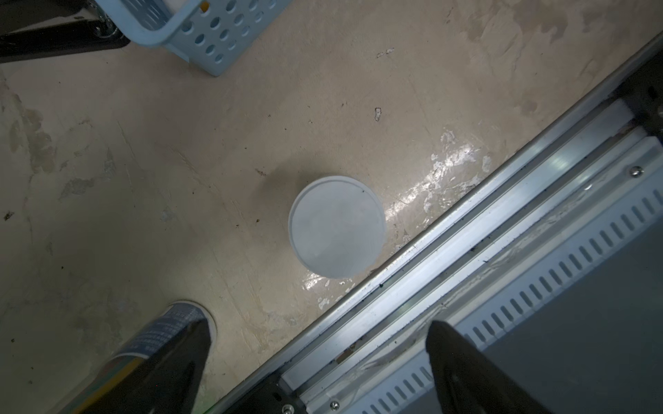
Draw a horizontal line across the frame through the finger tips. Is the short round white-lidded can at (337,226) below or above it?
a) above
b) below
a)
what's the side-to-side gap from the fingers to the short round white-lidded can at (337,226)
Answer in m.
right: 0.010 m
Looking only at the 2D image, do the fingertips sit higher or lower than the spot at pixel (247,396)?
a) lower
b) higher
b)
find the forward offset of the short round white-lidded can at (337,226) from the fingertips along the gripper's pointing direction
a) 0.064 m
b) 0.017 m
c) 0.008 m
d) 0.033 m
a)
